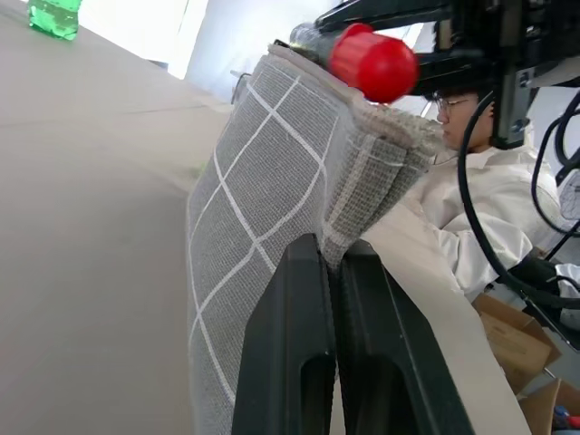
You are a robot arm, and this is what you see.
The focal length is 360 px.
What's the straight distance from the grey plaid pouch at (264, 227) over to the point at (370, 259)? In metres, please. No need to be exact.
Straight line: 0.06 metres.

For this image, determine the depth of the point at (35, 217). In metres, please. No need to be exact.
It's roughly 0.18 metres from the lens.

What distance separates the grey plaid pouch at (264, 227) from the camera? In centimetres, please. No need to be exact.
Its depth is about 13 centimetres.

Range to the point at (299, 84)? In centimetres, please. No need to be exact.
The depth is 14 centimetres.

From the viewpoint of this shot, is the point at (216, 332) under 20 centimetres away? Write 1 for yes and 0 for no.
1

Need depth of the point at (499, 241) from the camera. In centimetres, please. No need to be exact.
Roughly 69 centimetres from the viewpoint.

